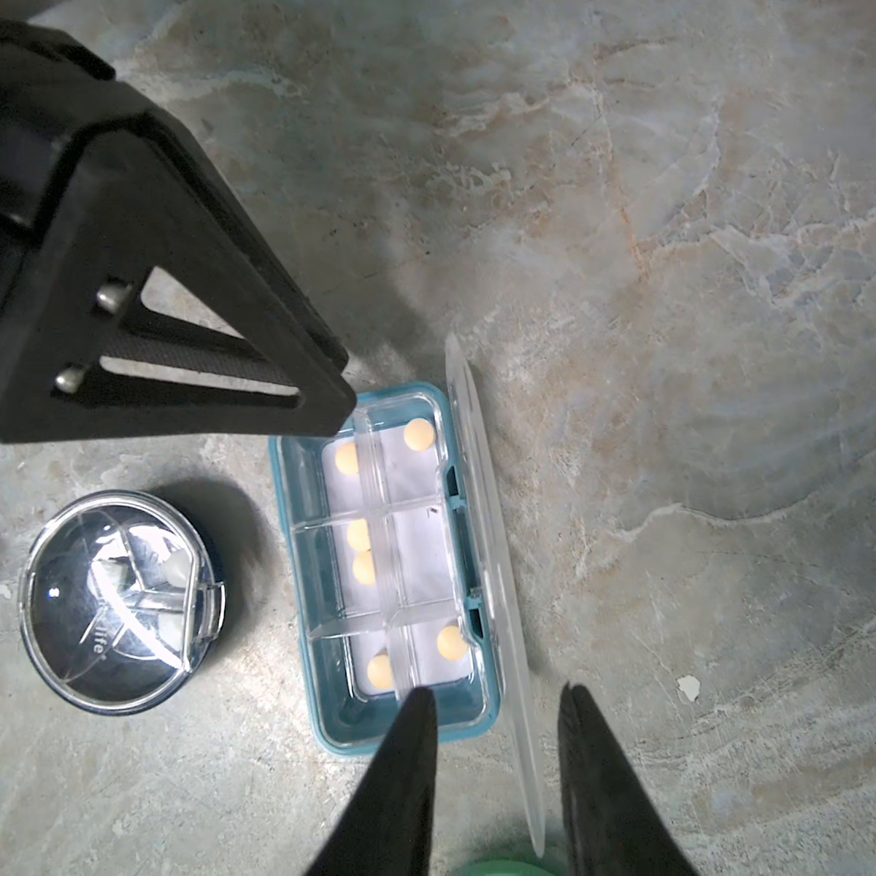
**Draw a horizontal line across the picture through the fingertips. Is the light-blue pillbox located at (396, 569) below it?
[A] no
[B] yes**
A

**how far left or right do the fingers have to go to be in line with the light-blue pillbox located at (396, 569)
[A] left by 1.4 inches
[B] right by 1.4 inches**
A

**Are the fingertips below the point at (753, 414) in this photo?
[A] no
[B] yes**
B

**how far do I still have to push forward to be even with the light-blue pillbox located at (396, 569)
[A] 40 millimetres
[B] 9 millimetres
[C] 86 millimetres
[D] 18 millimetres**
C

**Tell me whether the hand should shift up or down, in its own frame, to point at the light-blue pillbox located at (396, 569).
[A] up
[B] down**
B

